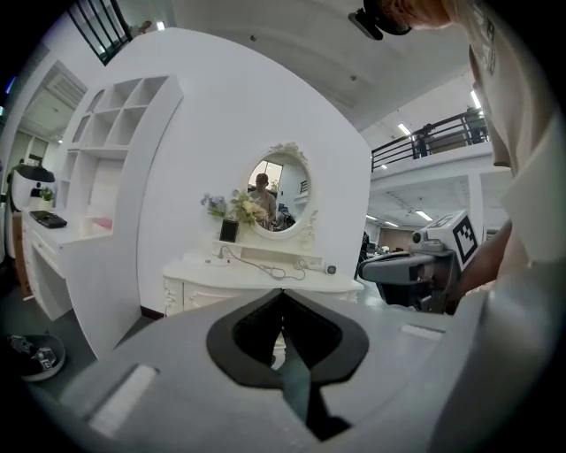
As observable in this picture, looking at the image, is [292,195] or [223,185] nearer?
[223,185]

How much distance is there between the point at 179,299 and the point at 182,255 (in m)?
0.488

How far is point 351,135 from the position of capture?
3.846 feet

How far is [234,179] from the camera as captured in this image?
0.863 metres

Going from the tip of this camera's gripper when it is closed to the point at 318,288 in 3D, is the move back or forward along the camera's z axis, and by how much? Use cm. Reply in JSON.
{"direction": "forward", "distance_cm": 48.7}

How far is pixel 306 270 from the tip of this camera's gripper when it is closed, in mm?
760

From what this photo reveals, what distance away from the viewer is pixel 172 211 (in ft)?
2.534

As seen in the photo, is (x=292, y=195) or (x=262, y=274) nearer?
(x=262, y=274)

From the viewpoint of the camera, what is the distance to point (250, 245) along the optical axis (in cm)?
79.5

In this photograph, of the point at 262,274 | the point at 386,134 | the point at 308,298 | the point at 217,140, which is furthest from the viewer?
the point at 386,134

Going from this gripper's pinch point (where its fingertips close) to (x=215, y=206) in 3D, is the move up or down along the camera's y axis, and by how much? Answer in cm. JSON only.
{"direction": "up", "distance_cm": 16.4}

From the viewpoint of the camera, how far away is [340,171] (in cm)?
111.8

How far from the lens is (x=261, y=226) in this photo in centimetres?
91.6

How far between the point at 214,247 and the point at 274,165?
0.717m

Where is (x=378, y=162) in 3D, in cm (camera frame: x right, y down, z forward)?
(266.9, -175.9, 308.3)

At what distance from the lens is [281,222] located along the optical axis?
1009 millimetres

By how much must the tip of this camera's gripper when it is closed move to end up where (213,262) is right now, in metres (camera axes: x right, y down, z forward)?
(-0.345, 0.127, 0.475)

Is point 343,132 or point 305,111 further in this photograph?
point 343,132

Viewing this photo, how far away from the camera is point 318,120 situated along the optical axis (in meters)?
1.026

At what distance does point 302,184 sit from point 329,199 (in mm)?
264

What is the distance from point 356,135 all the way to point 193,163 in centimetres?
159.8

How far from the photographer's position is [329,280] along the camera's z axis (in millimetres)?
723

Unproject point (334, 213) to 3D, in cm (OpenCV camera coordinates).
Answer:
(44.0, -9.7, 111.0)

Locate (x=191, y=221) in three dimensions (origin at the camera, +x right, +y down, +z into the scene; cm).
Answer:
(-63.9, -2.2, 81.5)

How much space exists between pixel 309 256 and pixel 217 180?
0.830 m

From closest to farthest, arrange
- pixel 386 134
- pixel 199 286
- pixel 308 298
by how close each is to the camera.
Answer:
pixel 308 298, pixel 199 286, pixel 386 134

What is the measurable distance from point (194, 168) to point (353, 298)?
1.337 metres
